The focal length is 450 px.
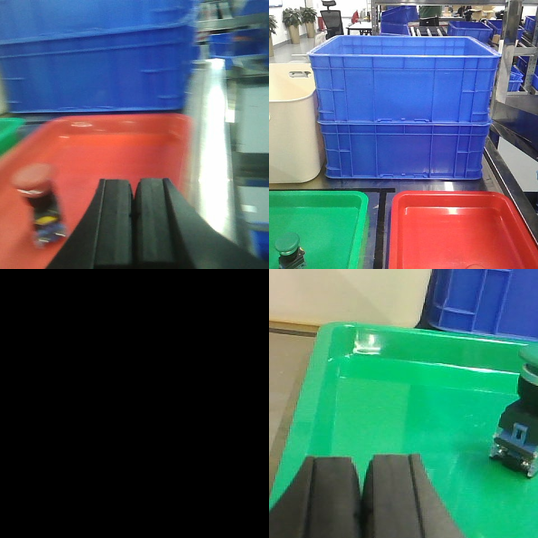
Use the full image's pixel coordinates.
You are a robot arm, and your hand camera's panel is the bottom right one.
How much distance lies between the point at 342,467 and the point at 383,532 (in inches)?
0.94

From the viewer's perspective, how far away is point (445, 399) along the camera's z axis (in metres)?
0.378

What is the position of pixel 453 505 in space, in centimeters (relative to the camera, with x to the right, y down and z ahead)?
(2.6, 5.5, 25.2)

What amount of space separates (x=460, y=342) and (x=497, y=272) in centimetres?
12.9

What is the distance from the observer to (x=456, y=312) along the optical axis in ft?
1.750

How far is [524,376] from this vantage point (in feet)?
0.892

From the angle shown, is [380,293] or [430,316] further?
[430,316]

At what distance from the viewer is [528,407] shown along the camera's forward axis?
0.278 metres

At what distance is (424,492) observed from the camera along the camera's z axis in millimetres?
95

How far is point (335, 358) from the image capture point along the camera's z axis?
40.0cm

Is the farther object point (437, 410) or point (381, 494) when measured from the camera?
point (437, 410)

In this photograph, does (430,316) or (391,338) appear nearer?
(391,338)

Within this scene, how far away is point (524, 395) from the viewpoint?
0.909 feet

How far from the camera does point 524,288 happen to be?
532 millimetres

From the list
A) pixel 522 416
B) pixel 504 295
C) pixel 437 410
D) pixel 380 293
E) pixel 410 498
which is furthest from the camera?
pixel 504 295

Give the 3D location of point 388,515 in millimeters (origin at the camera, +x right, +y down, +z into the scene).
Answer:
(-3, 21, 87)

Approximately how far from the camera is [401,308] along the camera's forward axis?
19.77 inches

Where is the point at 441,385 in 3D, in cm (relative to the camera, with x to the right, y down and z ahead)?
(3.3, -1.6, 40.2)

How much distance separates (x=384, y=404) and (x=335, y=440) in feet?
0.231

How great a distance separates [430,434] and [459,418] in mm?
41

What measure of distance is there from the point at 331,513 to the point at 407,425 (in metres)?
0.240

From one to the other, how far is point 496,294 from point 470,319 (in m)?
0.040

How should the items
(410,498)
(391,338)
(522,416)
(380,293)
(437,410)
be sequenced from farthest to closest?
1. (380,293)
2. (391,338)
3. (437,410)
4. (522,416)
5. (410,498)
